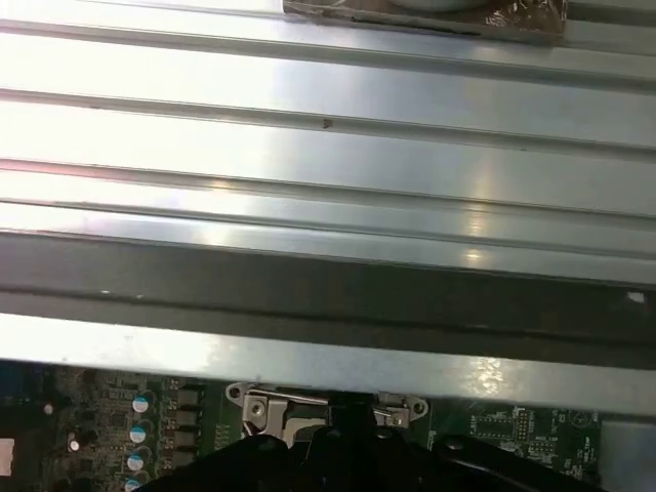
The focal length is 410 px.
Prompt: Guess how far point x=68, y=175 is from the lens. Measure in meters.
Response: 0.238 m.

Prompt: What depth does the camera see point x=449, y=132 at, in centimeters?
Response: 23.7 cm.

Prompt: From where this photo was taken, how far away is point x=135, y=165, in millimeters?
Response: 237 mm.

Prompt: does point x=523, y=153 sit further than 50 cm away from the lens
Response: No.

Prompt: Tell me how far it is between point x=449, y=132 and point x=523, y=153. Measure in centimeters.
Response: 4.5 cm.

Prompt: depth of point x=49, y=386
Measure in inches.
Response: 8.1 in.

